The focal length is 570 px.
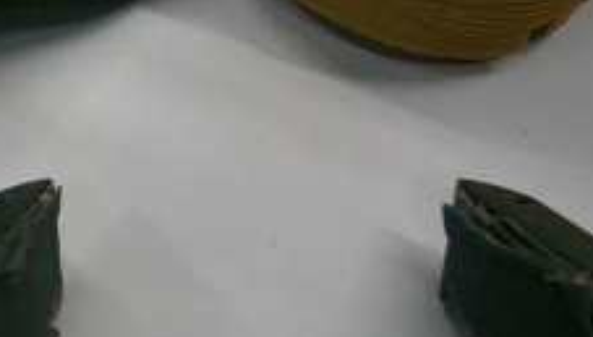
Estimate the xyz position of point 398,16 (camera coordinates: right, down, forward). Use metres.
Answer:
(0.021, -0.032, 0.126)

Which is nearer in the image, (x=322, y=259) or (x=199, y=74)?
(x=322, y=259)

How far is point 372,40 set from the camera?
0.477 ft

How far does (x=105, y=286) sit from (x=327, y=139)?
5.6cm

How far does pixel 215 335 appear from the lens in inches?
3.91

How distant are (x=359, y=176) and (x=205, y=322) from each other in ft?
0.147

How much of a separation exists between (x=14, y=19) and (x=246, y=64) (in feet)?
0.200

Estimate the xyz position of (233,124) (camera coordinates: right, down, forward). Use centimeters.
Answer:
(-1.4, -1.0, 12.6)

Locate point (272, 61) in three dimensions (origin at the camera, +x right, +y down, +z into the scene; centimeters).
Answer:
(-0.6, -2.6, 13.8)

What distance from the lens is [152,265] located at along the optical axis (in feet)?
0.345

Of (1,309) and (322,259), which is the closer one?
(1,309)

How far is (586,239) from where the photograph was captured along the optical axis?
78 mm

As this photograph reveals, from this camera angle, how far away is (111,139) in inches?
4.71

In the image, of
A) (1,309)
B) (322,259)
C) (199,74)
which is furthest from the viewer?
(199,74)

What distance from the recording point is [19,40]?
0.434 feet

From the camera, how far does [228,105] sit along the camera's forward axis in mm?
129

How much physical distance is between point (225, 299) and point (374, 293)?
1.09 inches

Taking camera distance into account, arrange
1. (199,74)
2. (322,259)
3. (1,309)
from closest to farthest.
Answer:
(1,309)
(322,259)
(199,74)

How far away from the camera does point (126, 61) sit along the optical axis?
0.434ft

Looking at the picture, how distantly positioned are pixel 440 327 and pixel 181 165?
0.059 metres

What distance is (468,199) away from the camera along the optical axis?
91 millimetres

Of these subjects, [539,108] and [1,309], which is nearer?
[1,309]

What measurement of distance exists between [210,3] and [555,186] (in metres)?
0.090
